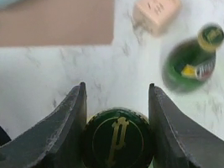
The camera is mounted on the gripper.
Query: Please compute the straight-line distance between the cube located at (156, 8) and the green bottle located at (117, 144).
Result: Looks like 16.2in.
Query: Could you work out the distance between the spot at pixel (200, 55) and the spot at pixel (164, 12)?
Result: Best guess: 5.4in.
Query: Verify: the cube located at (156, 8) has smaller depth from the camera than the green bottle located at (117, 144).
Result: no
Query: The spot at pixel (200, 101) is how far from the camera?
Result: The camera is 20.7in from the spot at pixel (200, 101).
